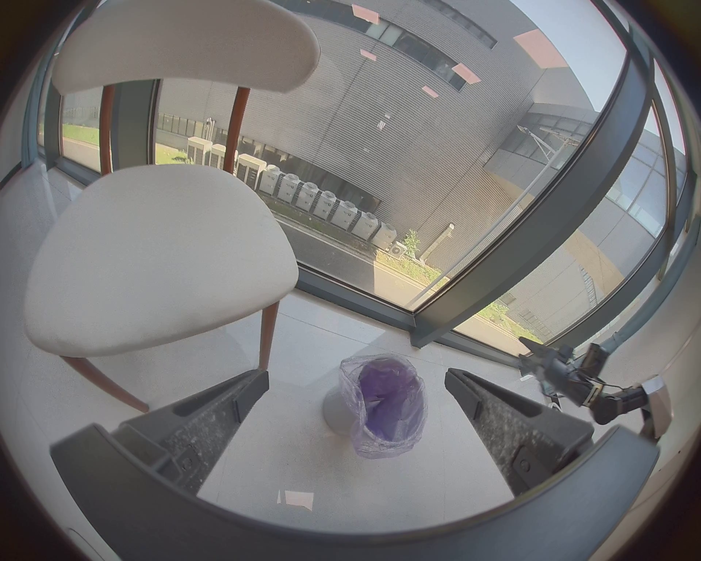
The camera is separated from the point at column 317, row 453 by 0.425 meters.
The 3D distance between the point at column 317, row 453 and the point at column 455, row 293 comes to 0.767 meters.
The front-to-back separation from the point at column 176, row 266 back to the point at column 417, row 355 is 0.691 meters.
